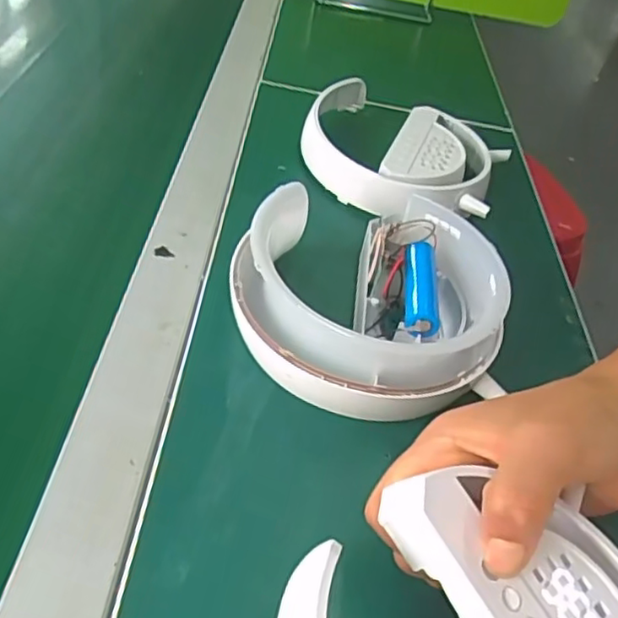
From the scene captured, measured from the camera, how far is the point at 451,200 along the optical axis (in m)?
0.46

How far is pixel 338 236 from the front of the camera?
446 millimetres

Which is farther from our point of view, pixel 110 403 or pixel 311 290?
pixel 311 290

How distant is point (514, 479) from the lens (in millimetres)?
215

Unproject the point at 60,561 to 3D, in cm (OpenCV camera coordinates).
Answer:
(-9.8, 9.9, 25.2)

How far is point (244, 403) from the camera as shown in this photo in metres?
0.33

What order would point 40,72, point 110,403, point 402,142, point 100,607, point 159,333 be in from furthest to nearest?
point 40,72 > point 402,142 > point 159,333 > point 110,403 > point 100,607

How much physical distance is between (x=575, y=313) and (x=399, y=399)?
0.590 ft

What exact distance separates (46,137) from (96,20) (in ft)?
0.82

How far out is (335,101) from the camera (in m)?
0.55

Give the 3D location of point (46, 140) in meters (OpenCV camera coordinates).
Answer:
(-0.528, -0.339, 1.291)

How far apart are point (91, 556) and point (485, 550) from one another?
0.15 metres

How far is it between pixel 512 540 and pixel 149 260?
0.27 metres

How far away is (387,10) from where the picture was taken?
0.81 m

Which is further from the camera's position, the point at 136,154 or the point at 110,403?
the point at 136,154

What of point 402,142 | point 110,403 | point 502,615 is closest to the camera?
point 502,615

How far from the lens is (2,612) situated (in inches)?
9.26

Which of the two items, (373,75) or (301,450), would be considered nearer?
(301,450)

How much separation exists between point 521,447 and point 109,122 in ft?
4.16

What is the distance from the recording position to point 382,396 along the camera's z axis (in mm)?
316

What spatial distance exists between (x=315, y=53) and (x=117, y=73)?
0.63m

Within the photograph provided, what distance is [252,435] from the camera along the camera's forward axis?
0.31 m

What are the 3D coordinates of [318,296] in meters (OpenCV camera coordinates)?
(0.006, -0.008, 0.394)
